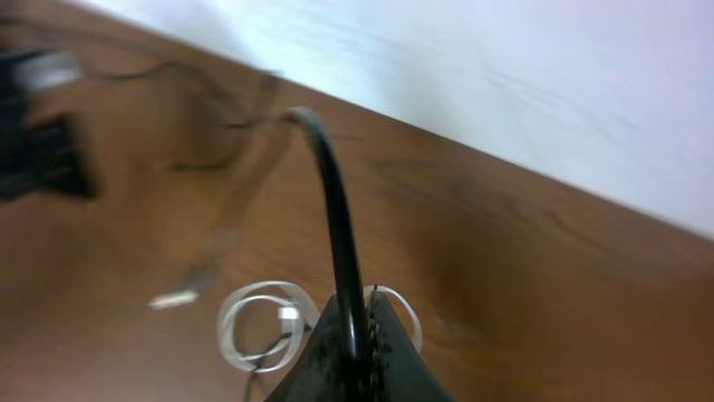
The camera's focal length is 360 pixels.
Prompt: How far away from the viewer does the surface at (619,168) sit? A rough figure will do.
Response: 57 centimetres

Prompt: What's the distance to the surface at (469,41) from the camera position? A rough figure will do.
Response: 47 centimetres

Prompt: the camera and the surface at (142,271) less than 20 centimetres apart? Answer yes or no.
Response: no

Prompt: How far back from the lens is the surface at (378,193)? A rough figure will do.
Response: 56 centimetres

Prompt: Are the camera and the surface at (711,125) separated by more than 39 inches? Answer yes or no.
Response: no

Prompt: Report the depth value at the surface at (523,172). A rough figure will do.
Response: 63 centimetres

